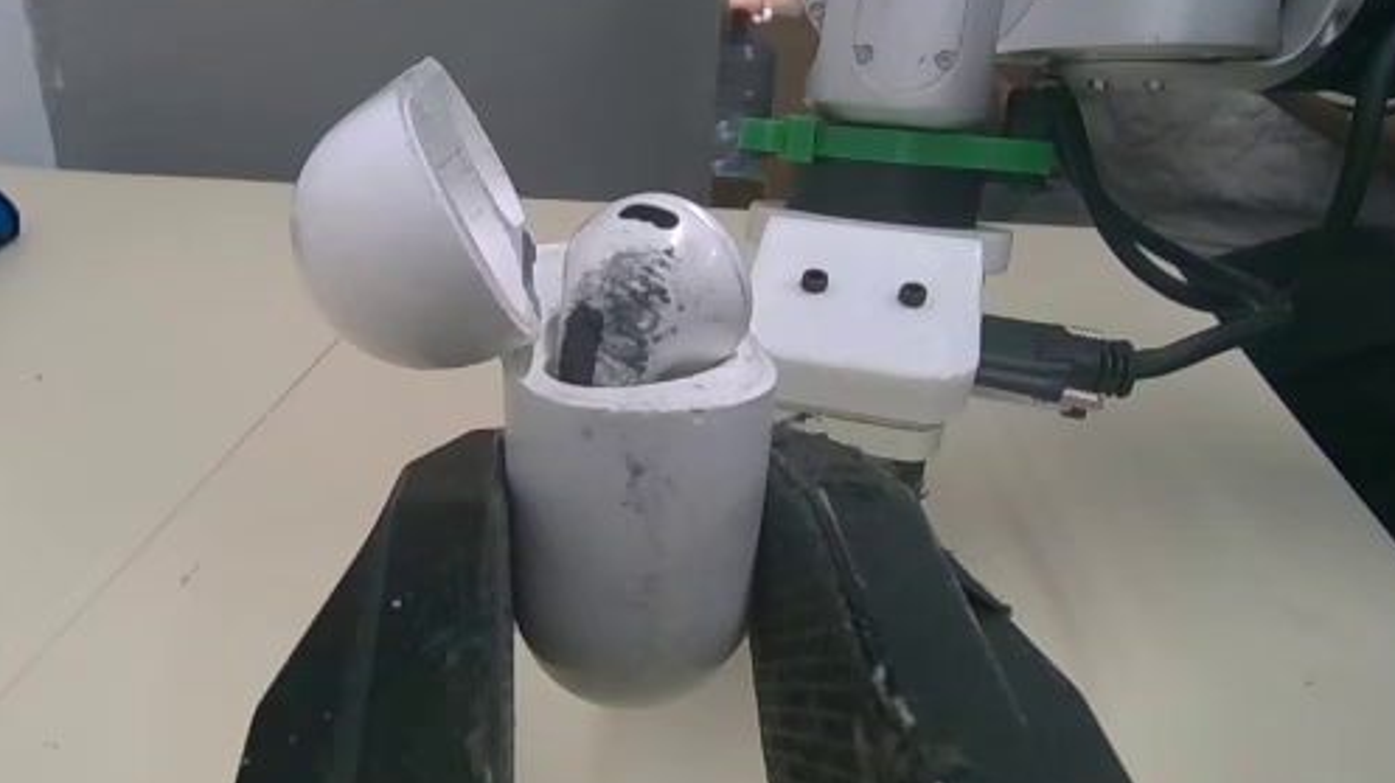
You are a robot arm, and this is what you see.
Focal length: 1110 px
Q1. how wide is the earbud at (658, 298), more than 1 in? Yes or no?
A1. no

